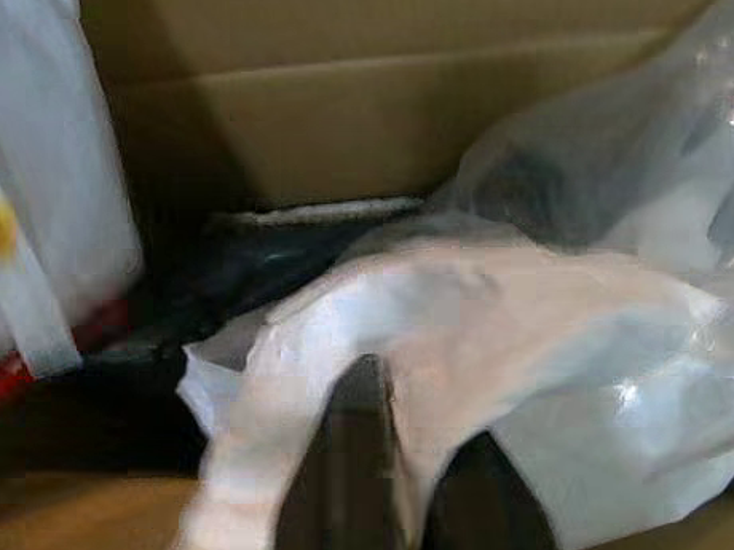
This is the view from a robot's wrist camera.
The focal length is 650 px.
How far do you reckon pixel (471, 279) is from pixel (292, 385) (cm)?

3.7 centimetres

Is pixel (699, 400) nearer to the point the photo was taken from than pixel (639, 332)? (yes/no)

no

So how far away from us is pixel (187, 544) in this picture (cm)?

10.7 centimetres

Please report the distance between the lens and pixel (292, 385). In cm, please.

11.5 centimetres

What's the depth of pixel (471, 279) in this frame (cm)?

10.2 centimetres

